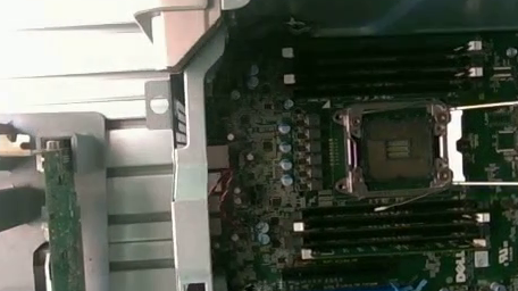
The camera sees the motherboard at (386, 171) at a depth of 36 centimeters.
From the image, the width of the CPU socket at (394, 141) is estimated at 8 centimeters.
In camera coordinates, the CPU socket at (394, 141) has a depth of 36 centimeters.
